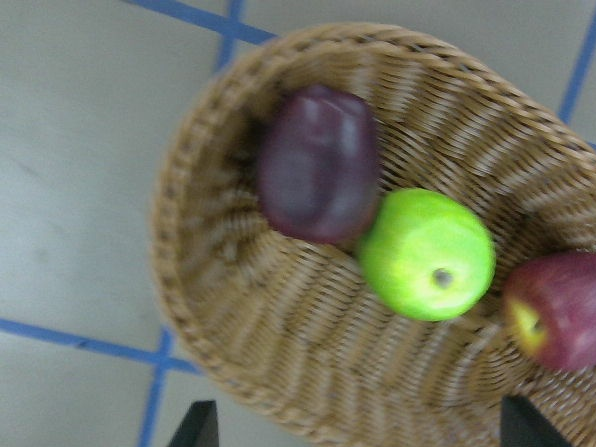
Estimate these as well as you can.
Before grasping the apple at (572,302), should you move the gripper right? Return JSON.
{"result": true}
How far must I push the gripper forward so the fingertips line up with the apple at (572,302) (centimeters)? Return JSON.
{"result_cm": 12.7}
